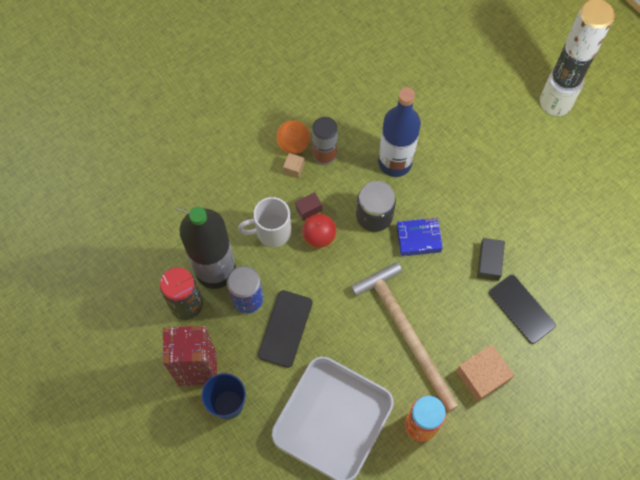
What's the distance to the jar at 425,418 from the camera position? Measure in metres. Answer in JSON.
Answer:
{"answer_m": 1.76}
Depth to the can at 324,140, please. Measure in metres. Answer in JSON.
Answer:
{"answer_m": 1.98}
Has the hammer at 405,328 got more than 3.3 m of space between it and the camera? Answer in JSON.
Answer:
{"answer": false}
